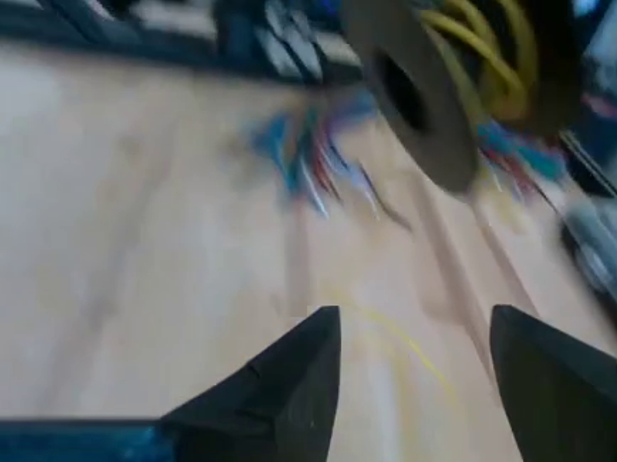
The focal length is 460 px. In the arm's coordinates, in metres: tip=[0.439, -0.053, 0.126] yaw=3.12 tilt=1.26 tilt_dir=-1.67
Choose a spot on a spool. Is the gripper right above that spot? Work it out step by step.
Spool: pixel (405, 70)
Spot straight below the gripper: below the image
Gap right in the image ≈ -0.012 m
Gap up in the image ≈ 0.051 m
Image right, in the arm's axes = (cos(yaw), sin(yaw)) = (cos(3.12), sin(3.12)) = (-1.000, 0.022)
Image up, in the arm's axes = (-sin(yaw), cos(yaw)) = (-0.022, -1.000)
Move = gap right × image right + gap up × image up = -0.012 × (-1.000, 0.022) + 0.051 × (-0.022, -1.000) = (0.011, -0.051) m
Target = tip + move = (0.439, -0.053) + (0.011, -0.051) = (0.450, -0.104) m
Distance to move = √(0.011² + (-0.051)²) = 0.052 m
Lined up (within 0.02 m)? 0.052 ≥ 0.02, so no
